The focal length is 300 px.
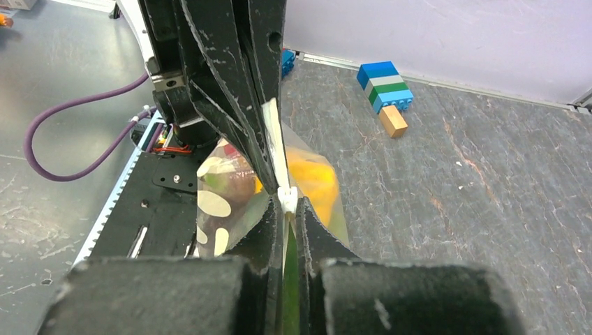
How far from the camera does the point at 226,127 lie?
181 mm

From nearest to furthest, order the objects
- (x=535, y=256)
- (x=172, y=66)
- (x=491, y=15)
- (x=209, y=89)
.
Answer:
(x=209, y=89)
(x=172, y=66)
(x=535, y=256)
(x=491, y=15)

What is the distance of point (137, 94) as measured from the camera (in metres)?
0.505

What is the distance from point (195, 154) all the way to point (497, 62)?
2.070 feet

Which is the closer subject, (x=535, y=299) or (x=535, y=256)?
(x=535, y=299)

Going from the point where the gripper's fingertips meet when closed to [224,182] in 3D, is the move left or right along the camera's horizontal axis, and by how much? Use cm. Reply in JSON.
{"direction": "left", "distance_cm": 4.5}

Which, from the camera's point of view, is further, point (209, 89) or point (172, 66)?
point (172, 66)

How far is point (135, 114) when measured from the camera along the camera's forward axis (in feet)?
1.587

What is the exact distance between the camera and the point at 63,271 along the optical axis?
1.159ft

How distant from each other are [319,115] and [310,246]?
45.6 centimetres

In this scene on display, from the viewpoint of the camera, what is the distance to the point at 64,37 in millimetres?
553

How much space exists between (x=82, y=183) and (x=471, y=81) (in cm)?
77.0

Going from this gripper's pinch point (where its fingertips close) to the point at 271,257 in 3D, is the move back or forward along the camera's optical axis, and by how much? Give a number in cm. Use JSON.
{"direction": "back", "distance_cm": 7.2}

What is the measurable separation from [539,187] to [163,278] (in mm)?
628

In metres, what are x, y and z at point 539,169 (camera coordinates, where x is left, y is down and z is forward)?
(-0.423, 0.001, 0.517)

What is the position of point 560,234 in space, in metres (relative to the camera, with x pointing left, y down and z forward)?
(-0.406, 0.100, 0.456)

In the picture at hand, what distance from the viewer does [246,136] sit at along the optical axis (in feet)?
0.539

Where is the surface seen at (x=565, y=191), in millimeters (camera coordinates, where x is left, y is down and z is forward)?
(-452, 38, 498)

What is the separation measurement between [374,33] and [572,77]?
1.402 ft

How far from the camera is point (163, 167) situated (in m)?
0.430

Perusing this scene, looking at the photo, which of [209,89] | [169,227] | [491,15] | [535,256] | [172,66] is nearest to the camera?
[209,89]

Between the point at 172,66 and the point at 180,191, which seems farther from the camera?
the point at 180,191

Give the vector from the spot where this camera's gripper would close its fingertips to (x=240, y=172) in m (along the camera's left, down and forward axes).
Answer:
(0.034, -0.014, 0.052)

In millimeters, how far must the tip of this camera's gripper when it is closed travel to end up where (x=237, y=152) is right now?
71

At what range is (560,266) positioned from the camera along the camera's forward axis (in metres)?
0.428

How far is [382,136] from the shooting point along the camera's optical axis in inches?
20.33

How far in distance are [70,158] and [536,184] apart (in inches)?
28.74
